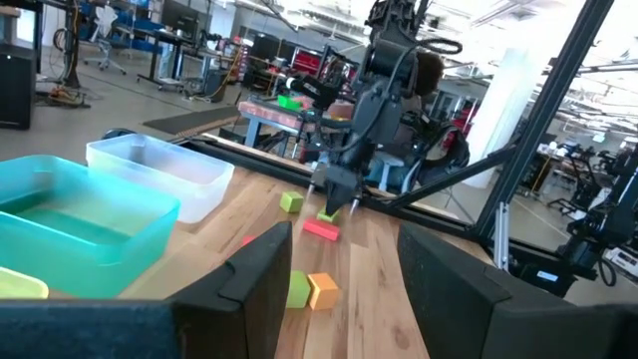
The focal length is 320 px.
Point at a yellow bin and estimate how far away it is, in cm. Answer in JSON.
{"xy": [21, 285], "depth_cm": 21.3}
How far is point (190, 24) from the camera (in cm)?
432.5
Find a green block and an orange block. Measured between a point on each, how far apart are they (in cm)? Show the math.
Green block: at (300, 285), depth ≈ 36.2 cm
Orange block: at (324, 295), depth ≈ 37.0 cm
Difference across the image ≈ 3.0 cm
Depth difference = 37.0 - 36.2 = 0.8 cm
Straight-line distance = √(difference across the image² + depth difference²) = √(3.0² + 0.8²) = 3.1 cm
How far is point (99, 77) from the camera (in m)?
4.69
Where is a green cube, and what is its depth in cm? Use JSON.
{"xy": [291, 203], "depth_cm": 59.7}
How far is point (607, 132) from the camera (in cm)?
379.4
